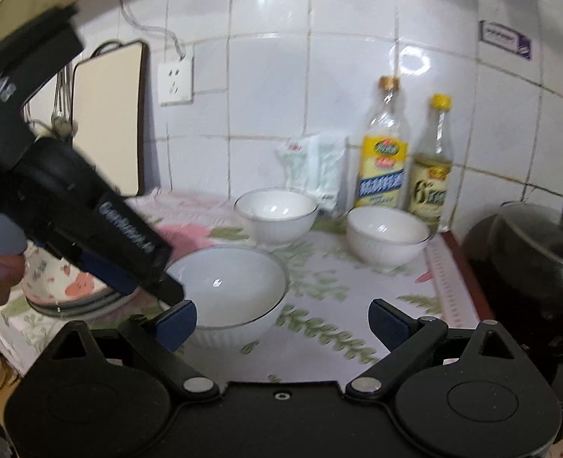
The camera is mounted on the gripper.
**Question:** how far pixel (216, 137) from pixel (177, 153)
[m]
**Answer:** 0.107 m

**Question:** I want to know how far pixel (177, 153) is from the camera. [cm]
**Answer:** 58.1 cm

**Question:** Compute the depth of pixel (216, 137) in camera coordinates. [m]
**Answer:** 0.542 m

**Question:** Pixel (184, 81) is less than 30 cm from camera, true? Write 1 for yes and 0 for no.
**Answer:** 0

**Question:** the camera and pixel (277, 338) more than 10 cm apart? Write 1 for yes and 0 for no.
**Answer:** 1

